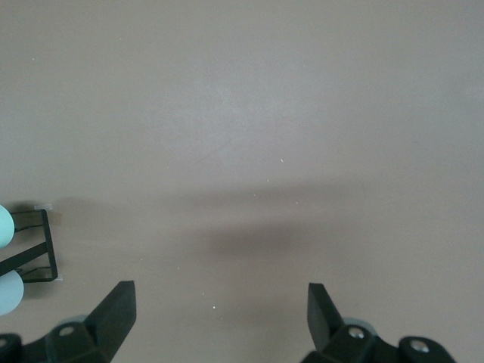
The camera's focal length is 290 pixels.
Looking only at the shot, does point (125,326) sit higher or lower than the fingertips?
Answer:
Lower
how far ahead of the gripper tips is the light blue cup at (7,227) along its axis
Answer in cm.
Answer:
26.8 centimetres
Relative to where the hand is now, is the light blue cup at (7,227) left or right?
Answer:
Left
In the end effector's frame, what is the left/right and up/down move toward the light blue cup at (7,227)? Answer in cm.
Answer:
Left: 33.8 centimetres and down: 3.8 centimetres
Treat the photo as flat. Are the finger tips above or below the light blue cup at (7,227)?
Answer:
Below
